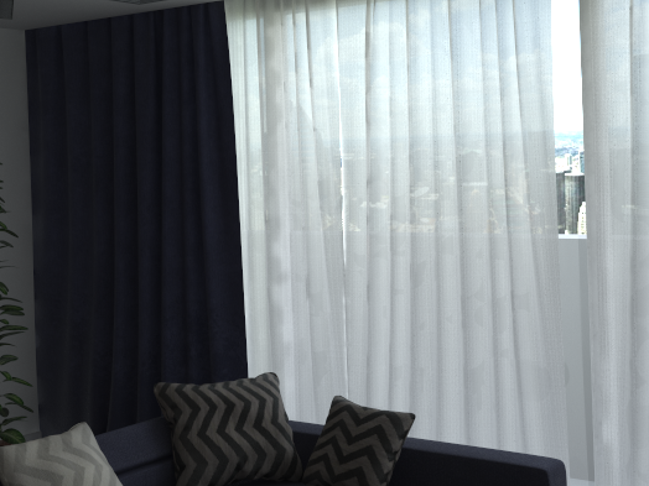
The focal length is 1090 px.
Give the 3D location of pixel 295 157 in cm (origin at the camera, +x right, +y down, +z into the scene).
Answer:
(-15, -44, 559)

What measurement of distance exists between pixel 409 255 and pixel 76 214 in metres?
2.15

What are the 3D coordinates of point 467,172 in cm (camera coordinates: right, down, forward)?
(65, -32, 503)

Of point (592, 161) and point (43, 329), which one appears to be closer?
point (592, 161)

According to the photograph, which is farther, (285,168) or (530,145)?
(285,168)

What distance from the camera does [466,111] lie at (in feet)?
16.4

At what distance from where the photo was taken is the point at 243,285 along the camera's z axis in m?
5.75

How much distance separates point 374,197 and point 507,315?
2.75ft

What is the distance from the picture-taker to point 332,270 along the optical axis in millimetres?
5498

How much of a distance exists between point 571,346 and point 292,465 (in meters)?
1.33

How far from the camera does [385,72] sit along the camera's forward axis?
17.3 feet

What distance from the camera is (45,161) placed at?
6.45m

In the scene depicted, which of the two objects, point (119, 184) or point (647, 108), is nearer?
point (647, 108)

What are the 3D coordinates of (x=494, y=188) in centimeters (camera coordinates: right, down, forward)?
(76, -25, 498)

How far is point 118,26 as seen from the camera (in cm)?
607

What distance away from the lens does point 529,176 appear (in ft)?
16.0

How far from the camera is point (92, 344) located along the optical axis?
20.8 ft

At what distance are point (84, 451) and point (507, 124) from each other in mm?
2284

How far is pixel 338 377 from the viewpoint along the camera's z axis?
5.53 m

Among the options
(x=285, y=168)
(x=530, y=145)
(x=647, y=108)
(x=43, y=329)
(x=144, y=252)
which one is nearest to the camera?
(x=647, y=108)

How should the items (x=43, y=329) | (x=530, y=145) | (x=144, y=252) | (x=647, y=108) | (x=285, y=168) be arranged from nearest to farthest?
(x=647, y=108) < (x=530, y=145) < (x=285, y=168) < (x=144, y=252) < (x=43, y=329)

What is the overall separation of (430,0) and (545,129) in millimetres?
827

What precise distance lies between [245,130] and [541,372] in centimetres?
195
